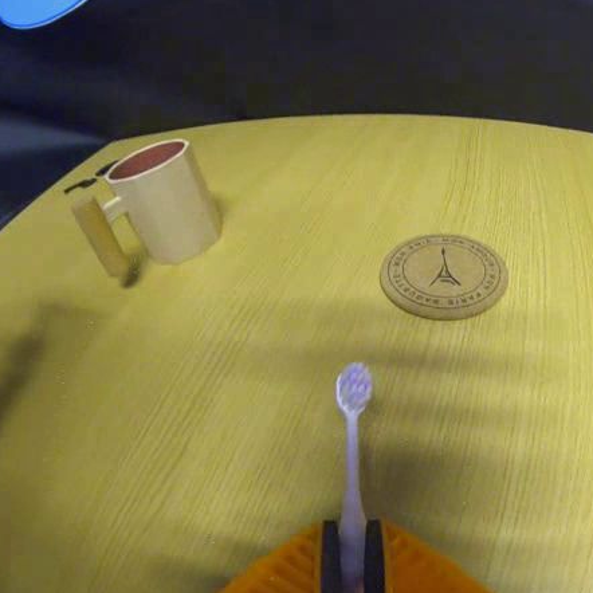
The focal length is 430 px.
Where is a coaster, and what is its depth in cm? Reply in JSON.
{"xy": [443, 271], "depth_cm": 29.9}
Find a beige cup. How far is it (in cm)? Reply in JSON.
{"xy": [163, 197], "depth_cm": 30.2}
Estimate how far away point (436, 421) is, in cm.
22.8
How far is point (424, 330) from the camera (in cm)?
27.0
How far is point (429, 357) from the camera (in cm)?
25.6
